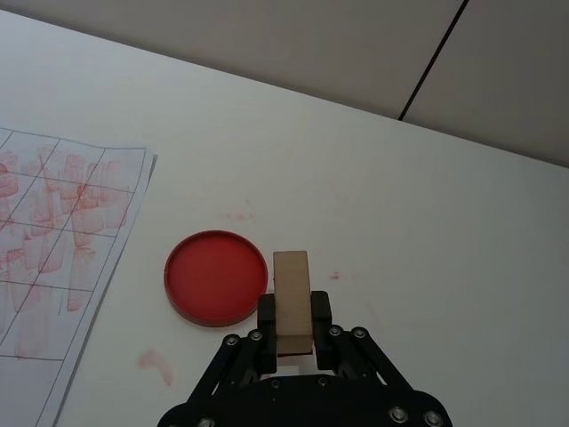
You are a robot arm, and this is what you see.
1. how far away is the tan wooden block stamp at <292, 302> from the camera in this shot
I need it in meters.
About 0.167 meters from the camera.
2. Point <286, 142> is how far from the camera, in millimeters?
316 millimeters.
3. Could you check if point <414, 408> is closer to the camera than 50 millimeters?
No
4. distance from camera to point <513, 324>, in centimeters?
25.2 centimeters or so.
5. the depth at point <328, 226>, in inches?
10.7 inches from the camera.
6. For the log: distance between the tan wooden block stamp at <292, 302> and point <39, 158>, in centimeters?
Roughly 21.9 centimeters in a straight line.
